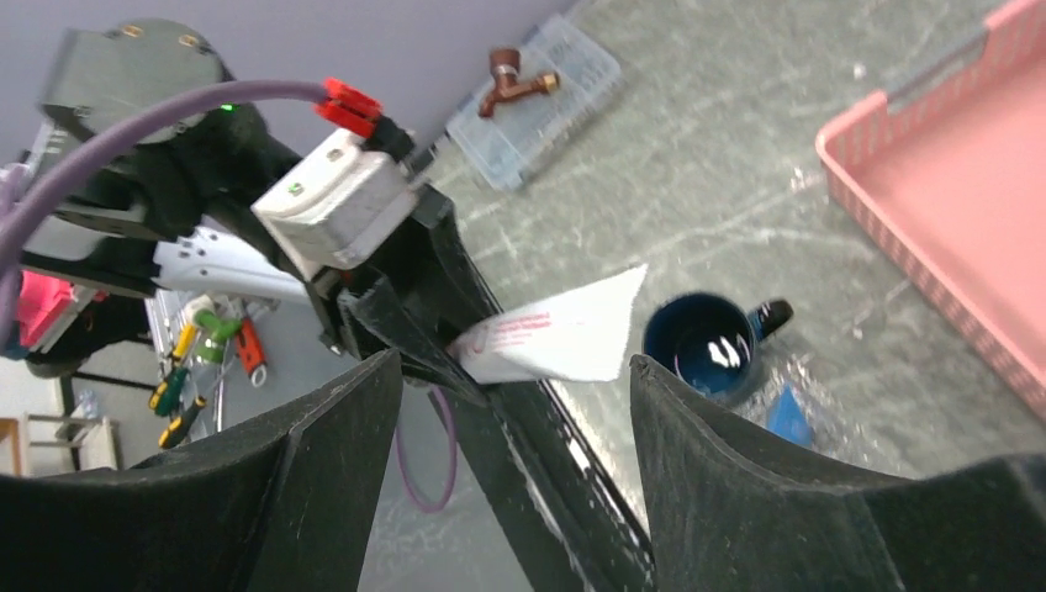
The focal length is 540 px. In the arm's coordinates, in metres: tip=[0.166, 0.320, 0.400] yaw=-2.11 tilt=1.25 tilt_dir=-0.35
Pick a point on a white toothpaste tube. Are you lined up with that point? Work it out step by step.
White toothpaste tube: pixel (556, 339)
Where the gripper would land if lowered vertically: (743, 439)
Error right in the picture ≈ -0.022 m
Error up in the picture ≈ 0.024 m
Picture right, in the arm's axes = (cos(yaw), sin(yaw)) = (cos(-2.11), sin(-2.11)) = (-0.513, -0.858)
Picture up, in the arm's axes = (-sin(yaw), cos(yaw)) = (0.858, -0.513)
Move = error right × picture right + error up × picture up = -0.022 × (-0.513, -0.858) + 0.024 × (0.858, -0.513) = (0.032, 0.007) m
Target = tip + move = (0.166, 0.320) + (0.032, 0.007) = (0.198, 0.327) m
Length of the move = √(0.032² + 0.007²) = 0.033 m
Lined up (within 0.02 m)? 0.033 ≥ 0.02, so no
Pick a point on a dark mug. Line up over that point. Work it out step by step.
Dark mug: pixel (702, 336)
Where the gripper would land if lowered vertically: (743, 439)
Error right in the picture ≈ -0.023 m
Error up in the picture ≈ 0.093 m
Picture right, in the arm's axes = (cos(yaw), sin(yaw)) = (cos(-2.11), sin(-2.11)) = (-0.513, -0.858)
Picture up, in the arm's axes = (-sin(yaw), cos(yaw)) = (0.858, -0.513)
Move = error right × picture right + error up × picture up = -0.023 × (-0.513, -0.858) + 0.093 × (0.858, -0.513) = (0.092, -0.028) m
Target = tip + move = (0.166, 0.320) + (0.092, -0.028) = (0.258, 0.292) m
Length of the move = √(0.092² + (-0.028)²) = 0.096 m
Already lined up (within 0.02 m)? 0.096 ≥ 0.02, so no
